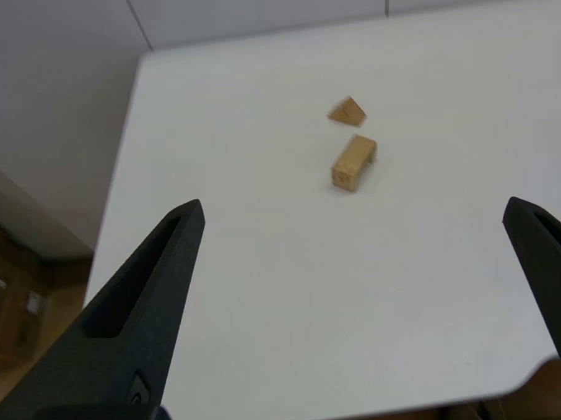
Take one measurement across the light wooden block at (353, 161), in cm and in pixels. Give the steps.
True size ~ 6.8 cm
Endpoints: (338, 187), (368, 138)
Size in pixels = sqrt((368 - 338)**2 + (187 - 138)**2) = 57 px
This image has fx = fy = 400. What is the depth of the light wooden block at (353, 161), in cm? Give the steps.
Depth = focal length * true size / size in pixels = 400 * 6.8 / 57 = 47.7 cm
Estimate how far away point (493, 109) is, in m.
0.53
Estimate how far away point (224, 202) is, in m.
0.47
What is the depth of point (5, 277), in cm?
109.7
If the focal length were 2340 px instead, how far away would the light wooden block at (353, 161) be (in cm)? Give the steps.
Depth = focal length * true size / size in pixels = 2340 * 6.8 / 57 = 279.2 cm
